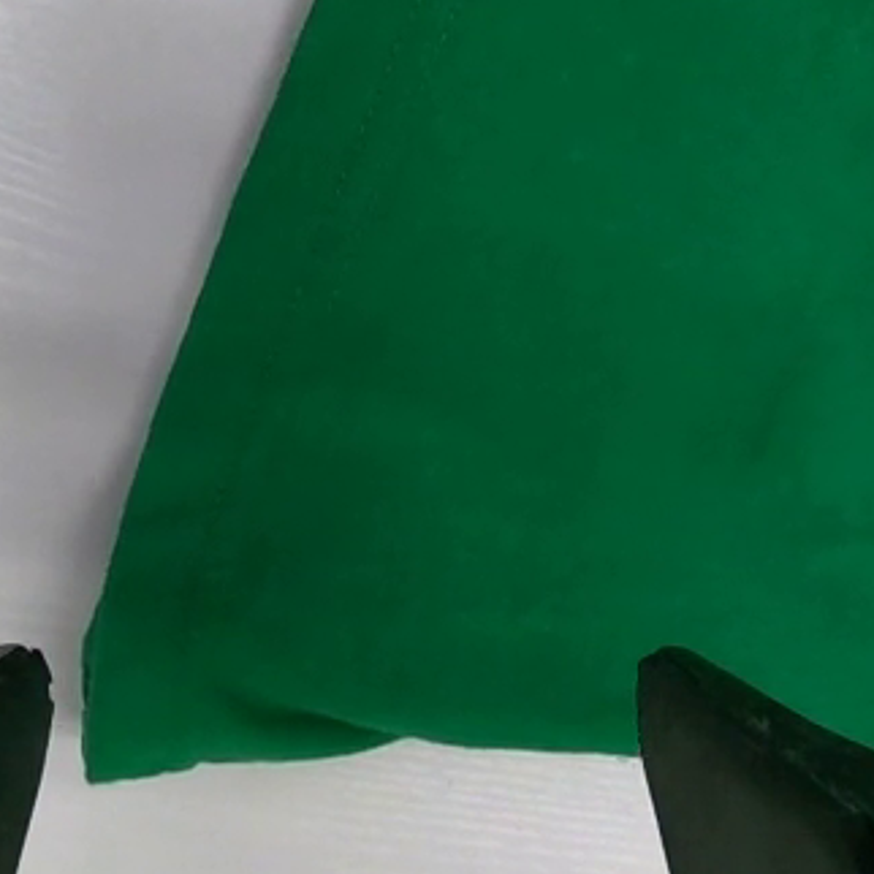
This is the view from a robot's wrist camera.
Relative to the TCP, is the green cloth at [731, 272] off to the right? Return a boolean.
true

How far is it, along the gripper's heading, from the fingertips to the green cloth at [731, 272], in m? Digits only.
0.070

